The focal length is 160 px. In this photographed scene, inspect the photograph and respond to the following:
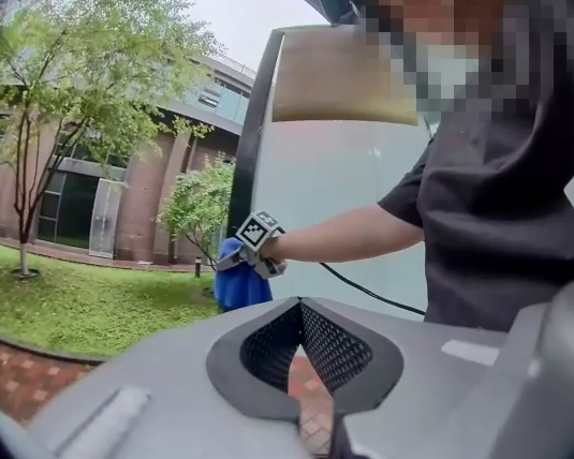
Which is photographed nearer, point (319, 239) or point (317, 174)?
point (319, 239)

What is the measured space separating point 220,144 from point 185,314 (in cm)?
701.9

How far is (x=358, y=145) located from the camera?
0.624 m

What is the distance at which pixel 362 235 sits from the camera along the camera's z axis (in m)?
0.298

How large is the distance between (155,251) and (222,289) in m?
6.362

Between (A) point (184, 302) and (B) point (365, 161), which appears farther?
(A) point (184, 302)

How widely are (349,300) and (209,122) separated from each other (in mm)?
7785

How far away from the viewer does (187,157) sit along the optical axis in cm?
572.5

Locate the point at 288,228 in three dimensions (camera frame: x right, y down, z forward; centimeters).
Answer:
(0.5, -0.3, 79.9)

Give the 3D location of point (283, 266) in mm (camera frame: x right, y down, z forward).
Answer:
(-9, 97, 419)

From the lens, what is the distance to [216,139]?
254.57 inches

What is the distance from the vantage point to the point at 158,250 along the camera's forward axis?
16.215ft

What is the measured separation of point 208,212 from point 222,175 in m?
0.958

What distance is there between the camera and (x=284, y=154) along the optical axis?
0.853 m

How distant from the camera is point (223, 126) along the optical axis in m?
6.085

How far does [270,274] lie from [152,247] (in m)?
6.618

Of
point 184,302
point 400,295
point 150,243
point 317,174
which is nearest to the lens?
point 400,295

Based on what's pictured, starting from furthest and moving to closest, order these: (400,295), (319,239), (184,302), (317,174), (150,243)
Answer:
(150,243) → (184,302) → (317,174) → (400,295) → (319,239)

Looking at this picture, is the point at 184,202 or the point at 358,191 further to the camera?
the point at 184,202

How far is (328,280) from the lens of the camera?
25.81 inches

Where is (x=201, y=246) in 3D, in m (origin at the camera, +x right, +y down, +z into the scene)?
(-1.738, 0.344, 3.092)

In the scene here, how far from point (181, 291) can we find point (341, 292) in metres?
3.446

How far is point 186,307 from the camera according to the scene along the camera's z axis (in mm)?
2261
